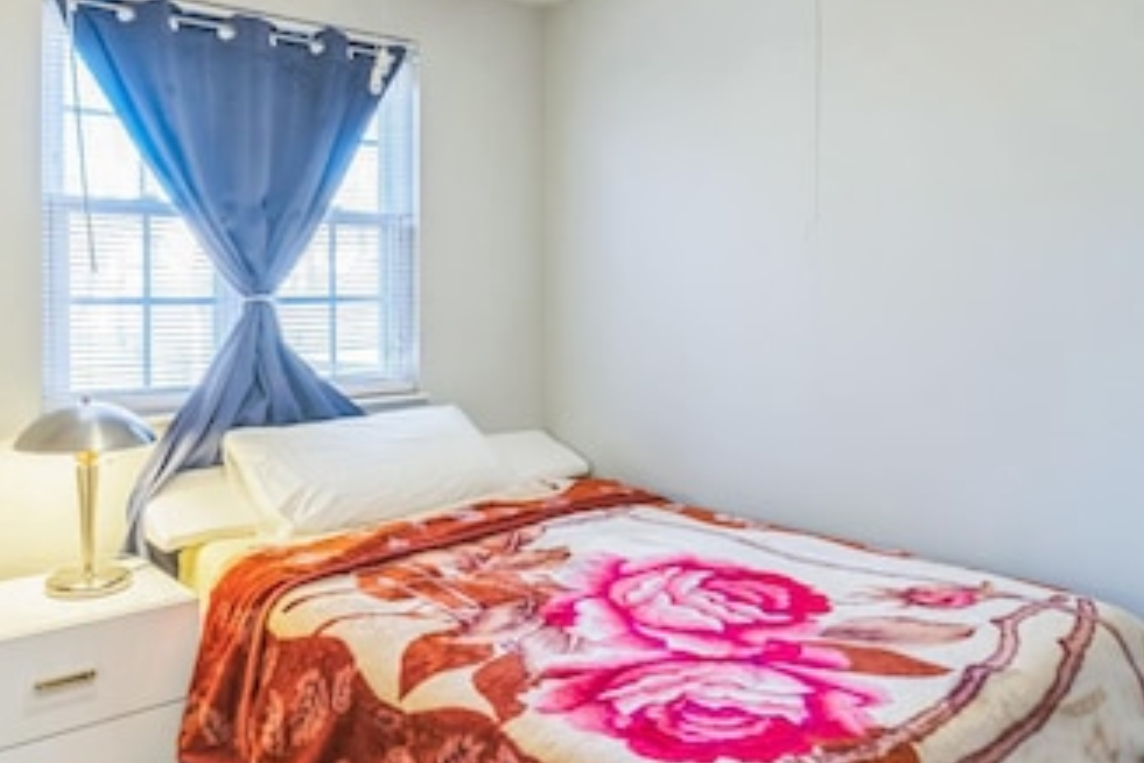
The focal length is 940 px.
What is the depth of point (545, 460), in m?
3.355
